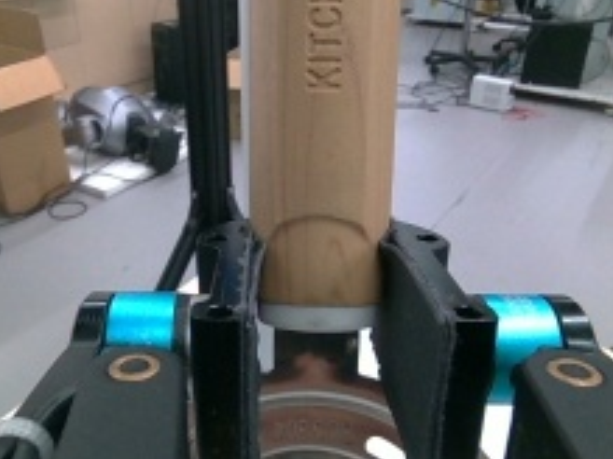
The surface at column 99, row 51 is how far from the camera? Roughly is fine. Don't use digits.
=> two hundred eighty-nine centimetres
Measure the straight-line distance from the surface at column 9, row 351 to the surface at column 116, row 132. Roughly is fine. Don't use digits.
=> one hundred eighteen centimetres
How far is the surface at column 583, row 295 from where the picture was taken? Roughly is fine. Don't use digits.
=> one hundred seventy-seven centimetres
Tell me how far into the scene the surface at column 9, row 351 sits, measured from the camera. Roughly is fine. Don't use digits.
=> one hundred forty-seven centimetres
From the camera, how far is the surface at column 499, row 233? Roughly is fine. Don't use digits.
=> two hundred seven centimetres
